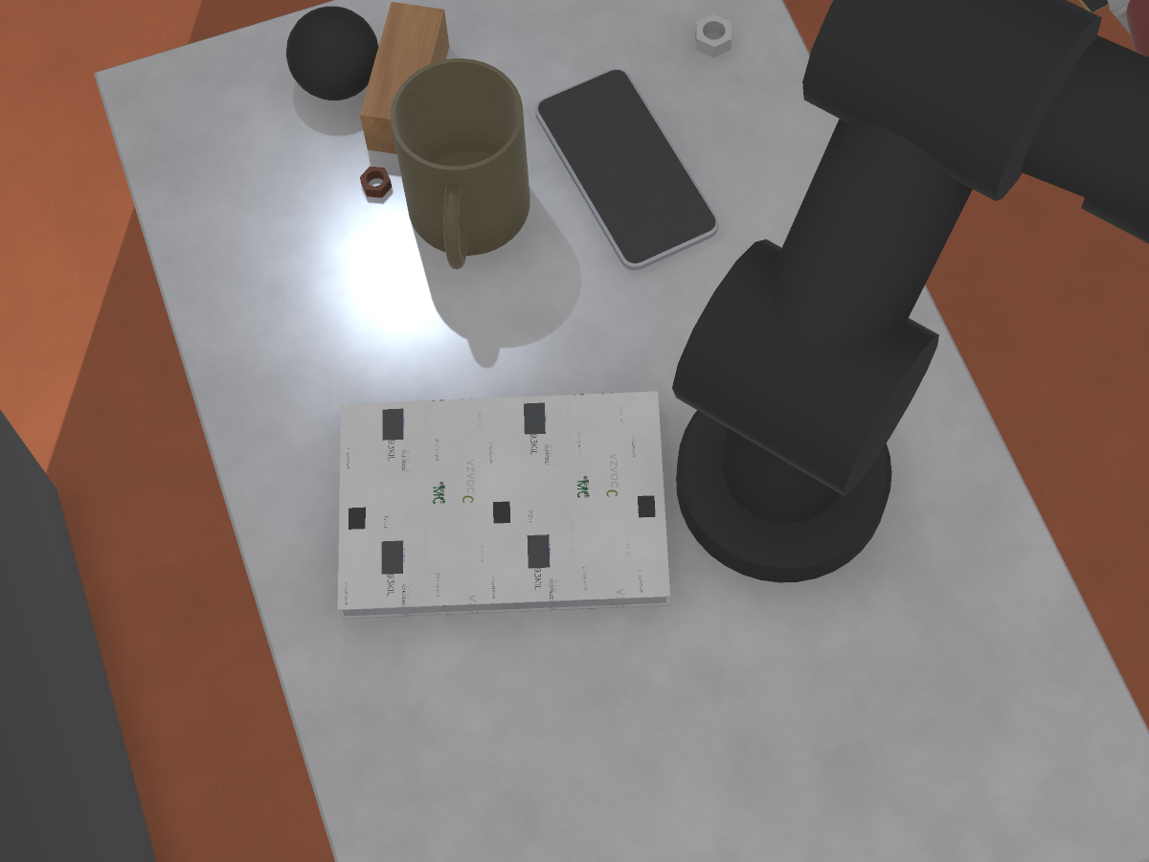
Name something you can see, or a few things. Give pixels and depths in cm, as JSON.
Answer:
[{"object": "nut", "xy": [374, 174], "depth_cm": 134.0}, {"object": "ball", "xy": [331, 53], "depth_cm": 131.7}]

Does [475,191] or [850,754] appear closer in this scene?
[850,754]

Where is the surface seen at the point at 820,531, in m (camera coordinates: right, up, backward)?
(0.156, -0.064, -1.190)

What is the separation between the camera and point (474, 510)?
121.9 cm

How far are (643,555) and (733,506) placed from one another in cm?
6.6

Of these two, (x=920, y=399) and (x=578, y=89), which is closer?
(x=920, y=399)

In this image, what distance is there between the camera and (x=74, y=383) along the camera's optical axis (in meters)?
2.016

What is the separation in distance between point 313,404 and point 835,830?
17.52 inches

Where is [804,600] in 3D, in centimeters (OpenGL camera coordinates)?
(14.8, -10.9, -120.8)

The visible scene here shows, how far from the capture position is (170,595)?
1915 millimetres

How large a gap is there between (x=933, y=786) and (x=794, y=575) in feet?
0.512

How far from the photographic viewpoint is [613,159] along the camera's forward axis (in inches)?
52.67

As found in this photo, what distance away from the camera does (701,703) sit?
3.875 ft

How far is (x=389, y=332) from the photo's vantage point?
4.244 feet

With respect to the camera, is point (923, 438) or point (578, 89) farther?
point (578, 89)

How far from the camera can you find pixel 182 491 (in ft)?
6.436

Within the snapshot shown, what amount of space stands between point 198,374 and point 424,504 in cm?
19.2

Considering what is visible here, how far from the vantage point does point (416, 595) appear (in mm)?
1195
